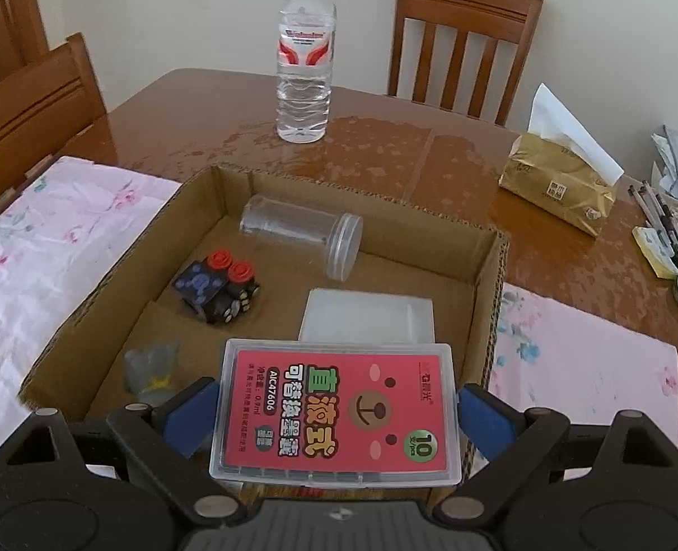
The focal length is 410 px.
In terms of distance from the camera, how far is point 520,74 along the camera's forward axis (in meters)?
0.95

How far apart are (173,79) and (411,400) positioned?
0.69 metres

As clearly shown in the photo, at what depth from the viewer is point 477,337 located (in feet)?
0.87

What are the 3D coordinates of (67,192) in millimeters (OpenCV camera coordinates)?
(-324, -101, 416)

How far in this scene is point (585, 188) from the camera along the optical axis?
381 millimetres

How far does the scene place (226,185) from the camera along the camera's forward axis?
13.79 inches

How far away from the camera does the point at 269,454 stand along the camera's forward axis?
122mm

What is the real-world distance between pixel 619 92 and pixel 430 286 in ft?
3.54

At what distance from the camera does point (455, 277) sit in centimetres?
34.2

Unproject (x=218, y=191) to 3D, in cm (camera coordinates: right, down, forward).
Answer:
(-10.7, -7.5, 35.5)

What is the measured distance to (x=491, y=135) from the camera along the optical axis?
1.737 feet

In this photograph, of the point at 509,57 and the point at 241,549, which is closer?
the point at 241,549

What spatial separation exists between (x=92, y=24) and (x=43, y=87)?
1.34 m

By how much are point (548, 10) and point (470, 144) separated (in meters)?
0.75

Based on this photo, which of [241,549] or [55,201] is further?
[55,201]

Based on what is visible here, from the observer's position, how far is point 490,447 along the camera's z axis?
107 mm

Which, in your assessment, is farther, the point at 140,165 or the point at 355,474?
the point at 140,165

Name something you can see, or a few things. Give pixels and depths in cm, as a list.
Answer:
- red label (338,410): 13.1 cm
- tissue pack (556,180): 39.7 cm
